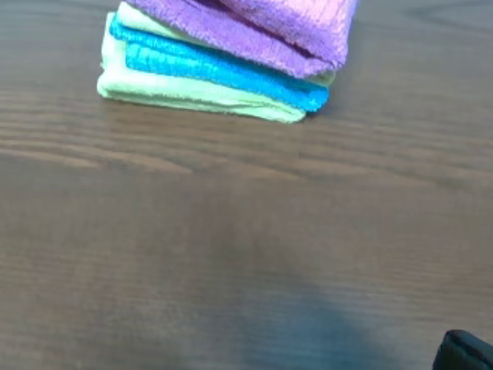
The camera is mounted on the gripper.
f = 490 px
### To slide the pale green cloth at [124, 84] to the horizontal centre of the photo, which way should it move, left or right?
right

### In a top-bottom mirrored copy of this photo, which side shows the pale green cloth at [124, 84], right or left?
left

